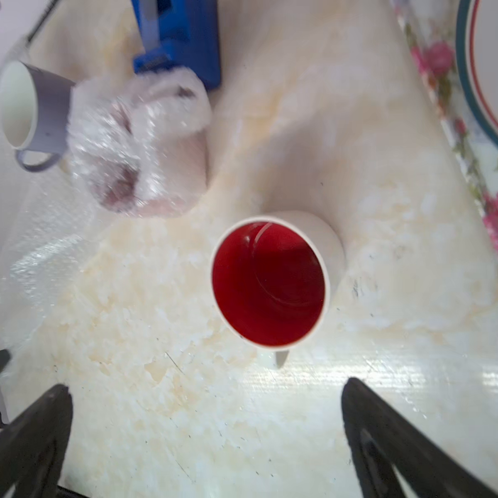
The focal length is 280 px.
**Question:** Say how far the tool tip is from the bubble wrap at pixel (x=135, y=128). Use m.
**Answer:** Approximately 0.178m.

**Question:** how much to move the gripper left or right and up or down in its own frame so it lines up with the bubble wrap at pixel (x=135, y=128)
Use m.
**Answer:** Left: 0.056m, then up: 0.065m.

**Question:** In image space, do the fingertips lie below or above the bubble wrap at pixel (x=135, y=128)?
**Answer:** Below.

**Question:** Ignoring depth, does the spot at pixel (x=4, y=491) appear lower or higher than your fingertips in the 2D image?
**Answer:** Lower.

